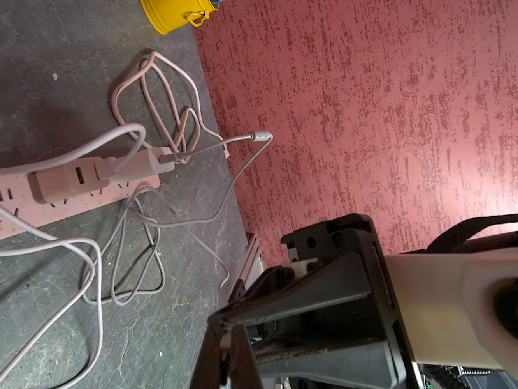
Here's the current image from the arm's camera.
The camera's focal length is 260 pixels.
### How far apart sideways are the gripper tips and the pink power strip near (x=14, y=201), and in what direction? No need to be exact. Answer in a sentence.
The side offset from the fingertips to the pink power strip near (x=14, y=201) works out to 160 millimetres left.

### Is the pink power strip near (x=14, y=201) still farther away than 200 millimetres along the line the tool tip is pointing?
No.

